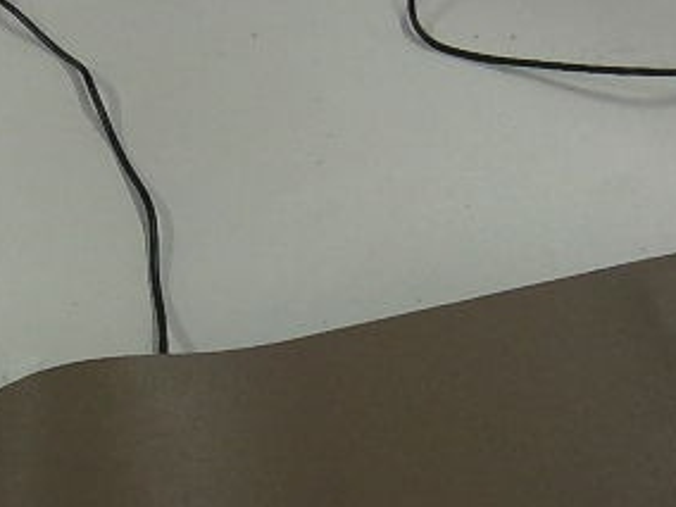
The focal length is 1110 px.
The spot at [636, 360] — depth? Answer: Around 0.281 meters.
In this picture, how far from the camera is the spot at [505, 263]? Answer: Around 0.437 meters.
Which one is deeper in the image, the spot at [429, 122] or the spot at [424, 453]? Answer: The spot at [429, 122].
The spot at [548, 224] further away than the spot at [103, 386]? Answer: Yes.
The spot at [548, 224] is how far from the spot at [636, 360]? Answer: Around 0.170 meters.
Now find how far the spot at [429, 122] is from the spot at [103, 386]. Answer: Around 0.244 meters.
Quick check: how far is the spot at [127, 374] from the spot at [424, 453]? Answer: Around 0.081 meters.
Camera distance of the spot at [127, 374]? Answer: Around 0.289 meters.
